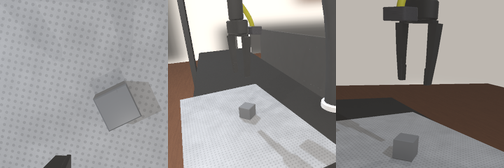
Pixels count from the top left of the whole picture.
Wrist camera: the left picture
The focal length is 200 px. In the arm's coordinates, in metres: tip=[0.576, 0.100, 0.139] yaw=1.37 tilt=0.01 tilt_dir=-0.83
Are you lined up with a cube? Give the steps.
Cube: pixel (117, 106)
Spot straight below the gripper: (117, 117)
Error right in the image: about -0.002 m
Error up in the image: about 0.013 m
Image right, in the arm's axes = (cos(yaw), sin(yaw)) = (cos(1.37), sin(1.37)) = (0.199, 0.980)
Image up, in the arm's axes = (-sin(yaw), cos(yaw)) = (-0.980, 0.199)
Move = error right * image right + error up * image up = -0.002 * (0.199, 0.980) + 0.013 * (-0.980, 0.199) = (-0.013, 0.001) m
New position = tip + move = (0.576, 0.100) + (-0.013, 0.001) = (0.563, 0.101) m
Distance to move = sqrt((-0.013)^2 + 0.001^2) = 0.013 m
Lined up (within 0.02 m)? 0.013 < 0.02, so yes
